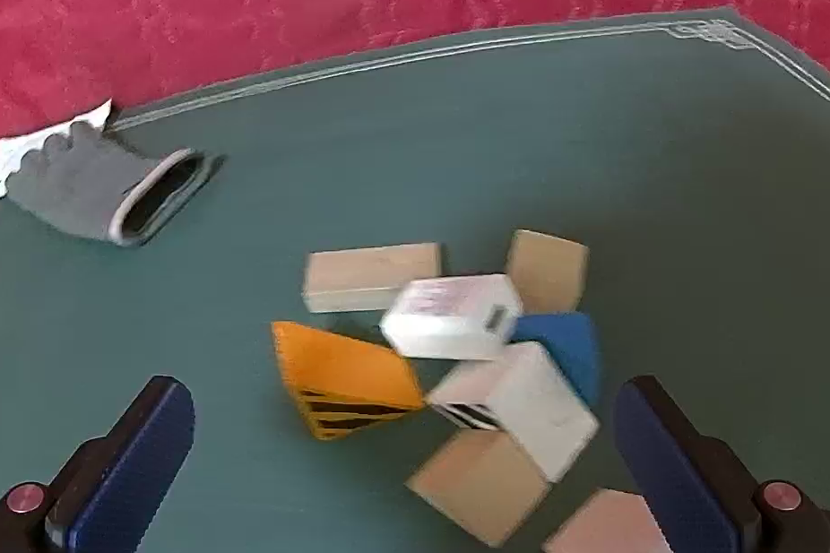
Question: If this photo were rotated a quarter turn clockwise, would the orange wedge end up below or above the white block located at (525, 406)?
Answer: above

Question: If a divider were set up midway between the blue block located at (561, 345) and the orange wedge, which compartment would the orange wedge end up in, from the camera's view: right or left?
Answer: left

